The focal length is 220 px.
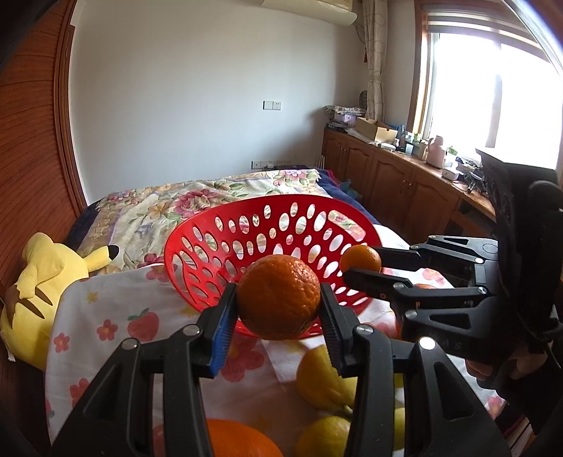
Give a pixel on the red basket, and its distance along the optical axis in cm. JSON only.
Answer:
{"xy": [282, 225], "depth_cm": 34.2}

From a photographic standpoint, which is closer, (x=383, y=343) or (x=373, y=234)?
(x=383, y=343)

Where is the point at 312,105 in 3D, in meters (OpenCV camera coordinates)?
(0.329, -1.265, 1.857)

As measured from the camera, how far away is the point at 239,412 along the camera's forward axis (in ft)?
0.512

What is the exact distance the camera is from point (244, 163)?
201.3cm

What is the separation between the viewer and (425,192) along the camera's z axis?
1139mm

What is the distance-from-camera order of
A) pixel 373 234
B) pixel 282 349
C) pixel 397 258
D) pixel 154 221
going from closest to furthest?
pixel 397 258 < pixel 282 349 < pixel 373 234 < pixel 154 221

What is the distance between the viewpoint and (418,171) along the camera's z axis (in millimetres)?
1150

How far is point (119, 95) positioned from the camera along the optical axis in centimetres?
116.0

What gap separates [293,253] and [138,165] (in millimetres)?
1955

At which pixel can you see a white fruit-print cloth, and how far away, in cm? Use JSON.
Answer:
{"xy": [116, 316], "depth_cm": 21.9}

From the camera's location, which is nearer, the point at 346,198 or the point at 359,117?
the point at 346,198

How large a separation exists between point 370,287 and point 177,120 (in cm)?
197.3

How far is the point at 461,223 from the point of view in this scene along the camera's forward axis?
91.2cm

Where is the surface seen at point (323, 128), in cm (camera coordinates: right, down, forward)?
(45.4, -109.0, 204.6)

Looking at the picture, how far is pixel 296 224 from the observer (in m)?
0.335

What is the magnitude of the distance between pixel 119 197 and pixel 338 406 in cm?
133.2

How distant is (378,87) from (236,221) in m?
2.037

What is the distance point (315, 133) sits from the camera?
2.052 metres
